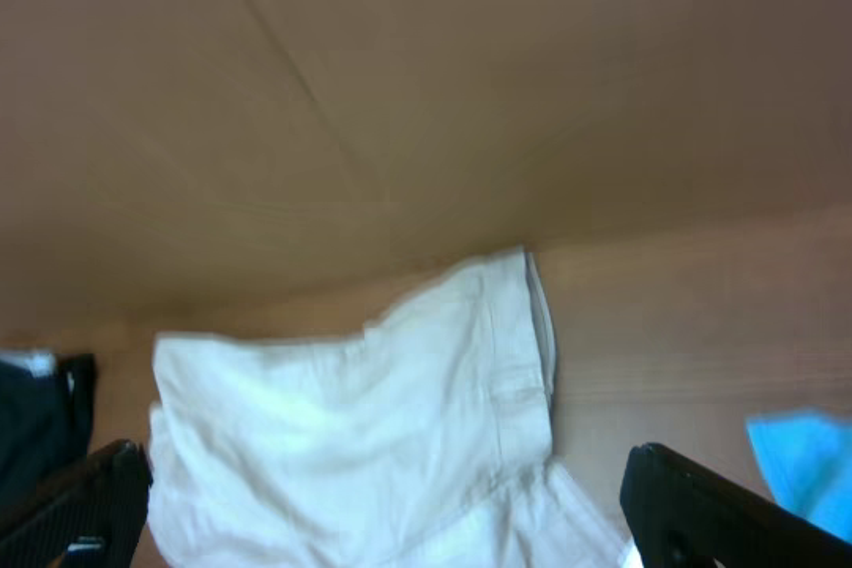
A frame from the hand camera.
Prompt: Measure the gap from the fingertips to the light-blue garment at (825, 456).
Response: about 439 mm

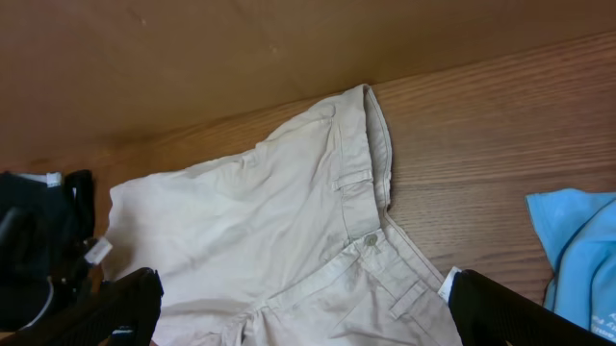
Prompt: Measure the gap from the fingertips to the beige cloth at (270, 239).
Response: about 378 mm

